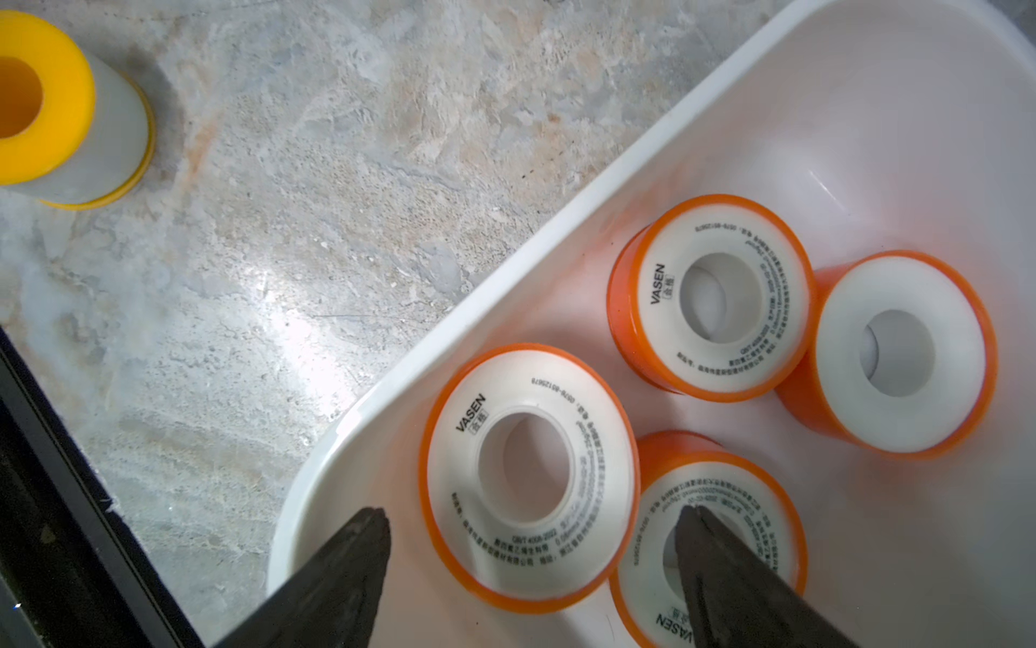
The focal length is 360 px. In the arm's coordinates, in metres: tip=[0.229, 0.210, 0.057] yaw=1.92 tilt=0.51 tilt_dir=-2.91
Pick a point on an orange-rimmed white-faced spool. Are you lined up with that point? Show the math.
Orange-rimmed white-faced spool: pixel (537, 433)
Spot straight below the gripper: (520, 464)
Offset right in the picture ≈ 0.007 m
Offset up in the picture ≈ 0.011 m
Picture right, in the arm's axes = (cos(yaw), sin(yaw)) = (cos(1.92), sin(1.92)) = (-0.342, 0.940)
Picture up, in the arm's axes = (-sin(yaw), cos(yaw)) = (-0.940, -0.342)
Move = offset right · picture right + offset up · picture up = 0.007 · (-0.342, 0.940) + 0.011 · (-0.940, -0.342) = (-0.013, 0.003) m
Target = tip + move = (0.229, 0.210) + (-0.013, 0.003) = (0.216, 0.213) m
Length of the move = √((-0.013)² + 0.003²) = 0.013 m
Lined up (within 0.02 m)? 0.013 < 0.02, so yes
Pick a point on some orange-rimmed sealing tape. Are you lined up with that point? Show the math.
Orange-rimmed sealing tape: pixel (721, 237)
Spot straight below the gripper: (520, 464)
Offset right in the picture ≈ 0.071 m
Offset up in the picture ≈ 0.080 m
Picture right, in the arm's axes = (cos(yaw), sin(yaw)) = (cos(1.92), sin(1.92)) = (-0.342, 0.940)
Picture up, in the arm's axes = (-sin(yaw), cos(yaw)) = (-0.940, -0.342)
Move = offset right · picture right + offset up · picture up = 0.071 · (-0.342, 0.940) + 0.080 · (-0.940, -0.342) = (-0.099, 0.039) m
Target = tip + move = (0.229, 0.210) + (-0.099, 0.039) = (0.130, 0.249) m
Length of the move = √((-0.099)² + 0.039²) = 0.106 m
Lined up (within 0.02 m)? 0.106 ≥ 0.02, so no
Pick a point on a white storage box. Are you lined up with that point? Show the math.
White storage box: pixel (865, 120)
Spot straight below the gripper: (520, 464)
Offset right in the picture ≈ 0.125 m
Offset up in the picture ≈ 0.122 m
Picture right, in the arm's axes = (cos(yaw), sin(yaw)) = (cos(1.92), sin(1.92)) = (-0.342, 0.940)
Picture up, in the arm's axes = (-sin(yaw), cos(yaw)) = (-0.940, -0.342)
Move = offset right · picture right + offset up · picture up = 0.125 · (-0.342, 0.940) + 0.122 · (-0.940, -0.342) = (-0.157, 0.076) m
Target = tip + move = (0.229, 0.210) + (-0.157, 0.076) = (0.072, 0.286) m
Length of the move = √((-0.157)² + 0.076²) = 0.174 m
Lined up (within 0.02 m)? 0.174 ≥ 0.02, so no
